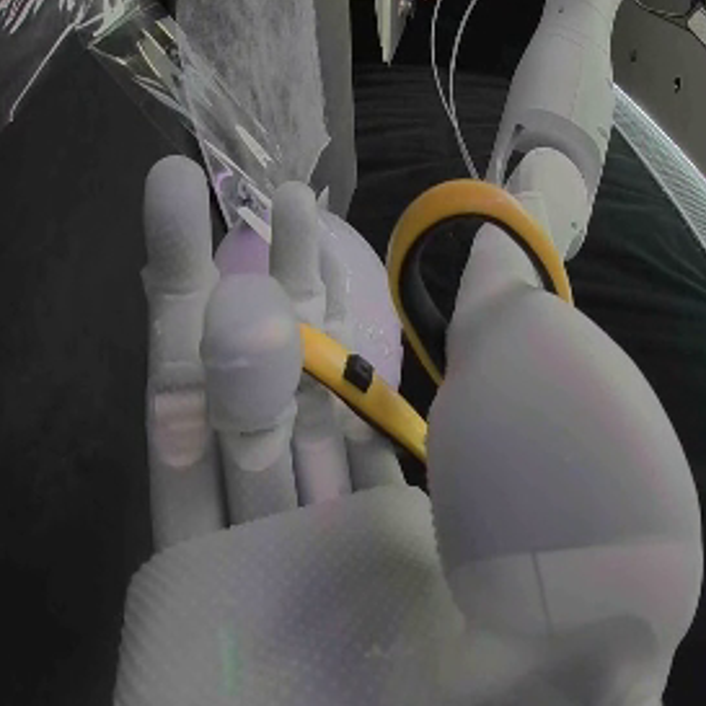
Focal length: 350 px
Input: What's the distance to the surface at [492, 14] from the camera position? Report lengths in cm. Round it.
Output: The surface at [492, 14] sits about 197 centimeters away.
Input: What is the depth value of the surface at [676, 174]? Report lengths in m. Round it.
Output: Roughly 1.20 meters from the viewpoint.
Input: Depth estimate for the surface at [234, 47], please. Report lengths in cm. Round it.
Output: It's about 24 centimeters away.
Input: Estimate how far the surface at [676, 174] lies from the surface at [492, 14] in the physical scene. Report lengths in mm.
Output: It comes to 1671 millimeters.
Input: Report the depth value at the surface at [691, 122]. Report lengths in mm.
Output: Approximately 1051 millimeters.
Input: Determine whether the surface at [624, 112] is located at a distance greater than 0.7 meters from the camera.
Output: yes
